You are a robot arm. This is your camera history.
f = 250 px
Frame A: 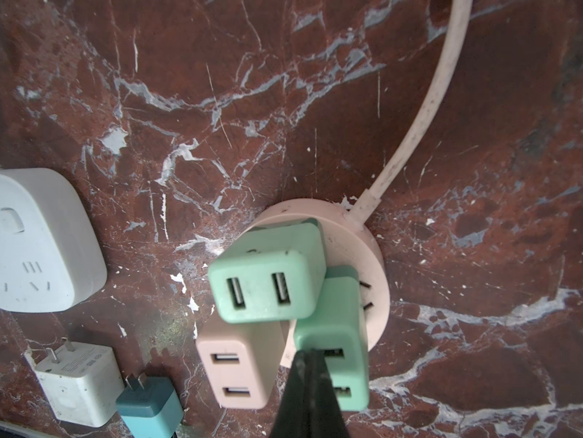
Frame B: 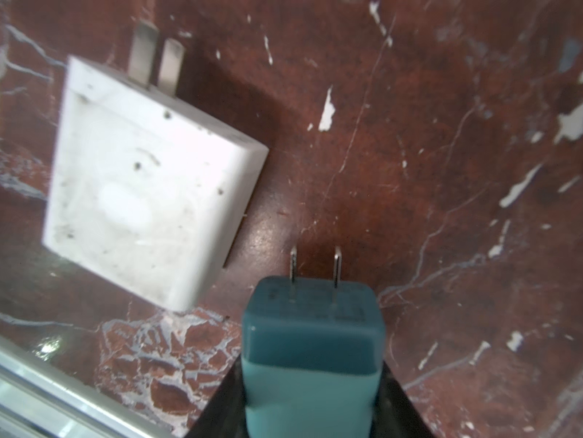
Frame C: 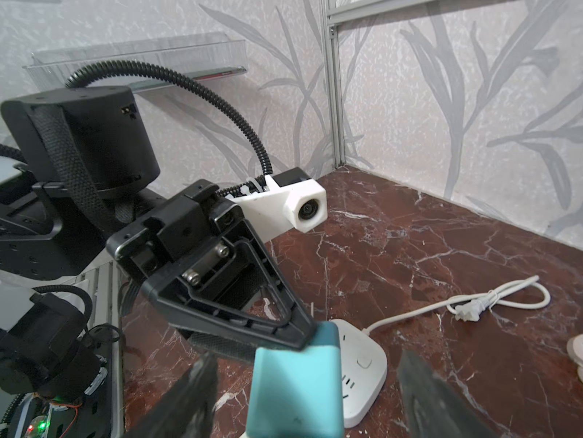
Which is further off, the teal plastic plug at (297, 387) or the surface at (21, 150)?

The surface at (21, 150)

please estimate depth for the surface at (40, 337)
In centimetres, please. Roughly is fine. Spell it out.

Thirty-one centimetres

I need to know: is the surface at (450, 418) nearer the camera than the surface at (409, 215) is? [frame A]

No

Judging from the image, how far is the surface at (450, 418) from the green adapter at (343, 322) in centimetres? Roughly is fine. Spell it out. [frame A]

Seventeen centimetres

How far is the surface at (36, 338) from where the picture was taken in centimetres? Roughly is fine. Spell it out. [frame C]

Thirty-one centimetres

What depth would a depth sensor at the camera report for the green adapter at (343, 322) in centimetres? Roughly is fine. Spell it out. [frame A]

Nine centimetres

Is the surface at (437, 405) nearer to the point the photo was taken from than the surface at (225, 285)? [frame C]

Yes

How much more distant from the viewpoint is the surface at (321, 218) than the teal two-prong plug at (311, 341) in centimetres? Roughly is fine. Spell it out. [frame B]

Three centimetres

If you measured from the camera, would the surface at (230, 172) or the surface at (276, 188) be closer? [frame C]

The surface at (276, 188)

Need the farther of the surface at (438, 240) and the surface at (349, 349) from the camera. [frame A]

The surface at (438, 240)

